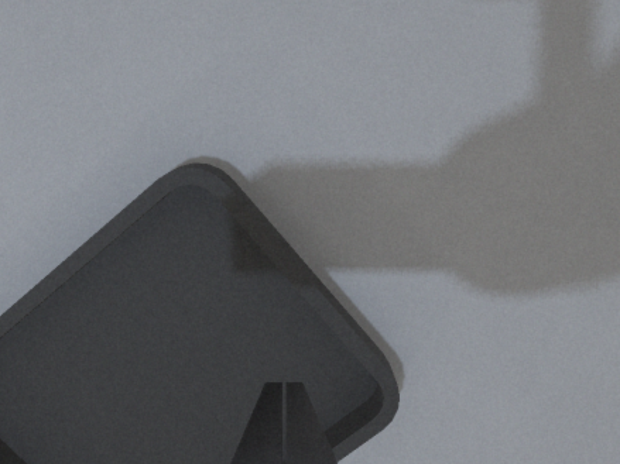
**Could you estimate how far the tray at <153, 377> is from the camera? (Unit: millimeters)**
Around 254 mm.

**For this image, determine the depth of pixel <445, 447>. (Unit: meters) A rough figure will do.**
I'd estimate 0.27 m.

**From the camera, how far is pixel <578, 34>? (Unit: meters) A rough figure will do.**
Roughly 0.22 m from the viewpoint.

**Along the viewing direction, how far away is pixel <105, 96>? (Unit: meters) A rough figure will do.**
That's 0.22 m.

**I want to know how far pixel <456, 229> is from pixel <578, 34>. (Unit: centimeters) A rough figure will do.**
About 10 cm.

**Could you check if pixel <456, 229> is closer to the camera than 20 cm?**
No

